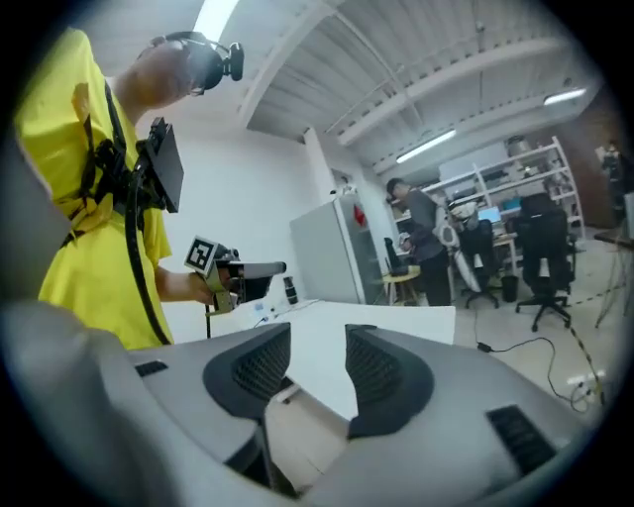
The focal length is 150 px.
In terms of distance from the camera, does pixel column 224, row 152 exceed pixel column 207, row 277? Answer: yes
Which is farther from the spot the photo was taken from, pixel column 363, row 229 or pixel column 318, row 137? Answer: Pixel column 318, row 137, by depth.
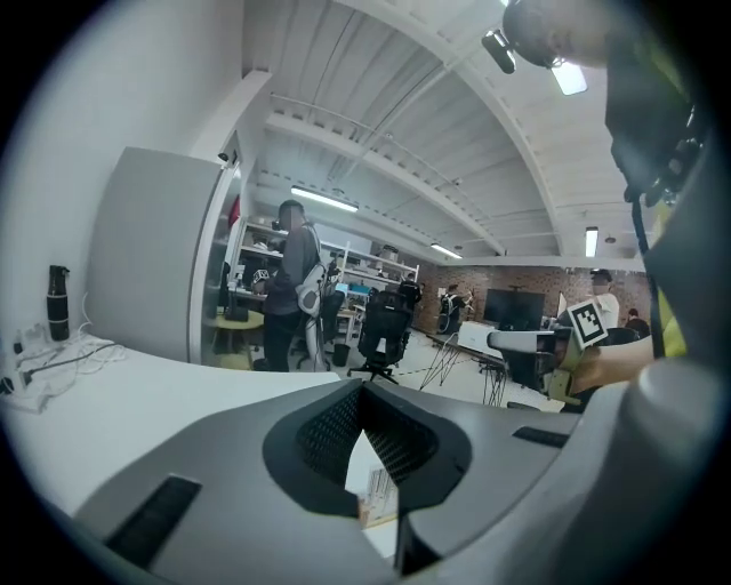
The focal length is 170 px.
In terms of distance from the camera, does pixel column 295, row 321 exceed pixel column 246, row 153? Answer: no
Which is farther from the spot the photo was taken from, pixel column 512, row 233 or pixel column 470, row 288? Answer: Pixel column 470, row 288, by depth.
